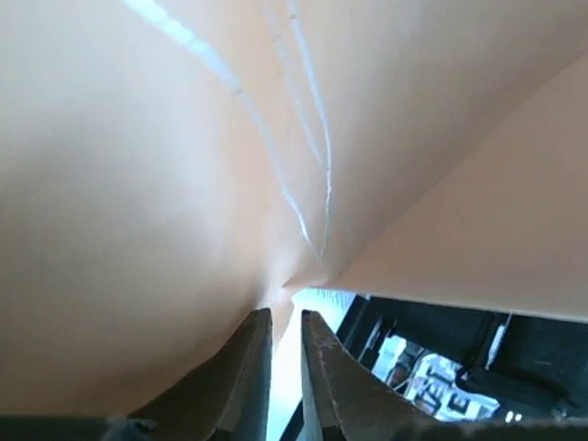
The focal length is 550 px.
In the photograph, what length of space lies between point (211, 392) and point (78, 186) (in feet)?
0.128

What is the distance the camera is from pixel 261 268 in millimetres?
136

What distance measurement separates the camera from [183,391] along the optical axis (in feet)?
0.286

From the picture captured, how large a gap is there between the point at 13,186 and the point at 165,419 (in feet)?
0.122

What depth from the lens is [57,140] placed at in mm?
64

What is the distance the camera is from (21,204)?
0.205 feet

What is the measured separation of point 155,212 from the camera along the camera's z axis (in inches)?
3.40

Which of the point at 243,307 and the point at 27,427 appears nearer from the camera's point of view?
the point at 27,427

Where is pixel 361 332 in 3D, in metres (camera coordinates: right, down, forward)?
(0.043, 0.073, 0.350)

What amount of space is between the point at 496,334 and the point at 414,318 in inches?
2.11

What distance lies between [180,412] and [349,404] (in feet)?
0.083

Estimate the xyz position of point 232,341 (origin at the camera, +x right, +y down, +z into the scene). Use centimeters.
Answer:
(-1.3, 2.6, 11.5)

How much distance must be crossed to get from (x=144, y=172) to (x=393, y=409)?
50mm

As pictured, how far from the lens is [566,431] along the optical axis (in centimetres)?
3.2

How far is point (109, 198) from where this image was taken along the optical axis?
7.6 centimetres

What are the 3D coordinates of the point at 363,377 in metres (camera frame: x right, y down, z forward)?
(0.012, 0.028, 0.095)

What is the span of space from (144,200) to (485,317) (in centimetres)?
29.9

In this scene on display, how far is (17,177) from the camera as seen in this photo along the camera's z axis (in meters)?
0.061

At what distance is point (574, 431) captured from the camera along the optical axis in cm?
3.2
